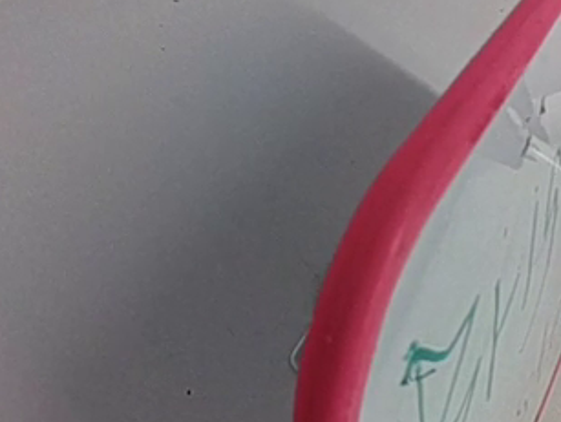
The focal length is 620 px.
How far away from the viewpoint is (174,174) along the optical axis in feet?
1.381

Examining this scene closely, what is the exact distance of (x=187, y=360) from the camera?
0.344 m

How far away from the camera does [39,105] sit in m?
0.434

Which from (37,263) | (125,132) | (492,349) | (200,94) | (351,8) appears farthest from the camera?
(351,8)

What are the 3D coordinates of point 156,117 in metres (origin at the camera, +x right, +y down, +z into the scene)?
(-0.092, -0.068, 0.449)

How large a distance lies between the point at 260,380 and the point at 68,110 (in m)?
0.240

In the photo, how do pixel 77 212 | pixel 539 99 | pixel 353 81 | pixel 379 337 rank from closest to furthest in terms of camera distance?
pixel 379 337 → pixel 539 99 → pixel 77 212 → pixel 353 81

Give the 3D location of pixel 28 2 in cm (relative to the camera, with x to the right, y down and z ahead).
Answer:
(-22.6, -18.1, 50.1)

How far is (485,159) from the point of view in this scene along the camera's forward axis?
7.3 cm

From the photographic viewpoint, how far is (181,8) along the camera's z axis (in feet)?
1.749

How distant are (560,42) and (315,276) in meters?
0.308

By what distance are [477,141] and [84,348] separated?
0.311 meters

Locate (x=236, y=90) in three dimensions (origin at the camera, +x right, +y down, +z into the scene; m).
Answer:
(-0.035, -0.094, 0.483)

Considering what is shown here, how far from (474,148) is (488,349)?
0.063 meters

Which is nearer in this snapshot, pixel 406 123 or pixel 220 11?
pixel 406 123

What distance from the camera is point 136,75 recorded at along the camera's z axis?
0.472 metres

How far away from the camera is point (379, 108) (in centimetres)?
50.6

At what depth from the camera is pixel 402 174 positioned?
0.060 m

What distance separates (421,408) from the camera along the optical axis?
8.2 cm

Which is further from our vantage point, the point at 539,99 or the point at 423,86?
the point at 423,86

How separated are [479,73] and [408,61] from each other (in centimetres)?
50.9

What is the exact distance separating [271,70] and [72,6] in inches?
7.38
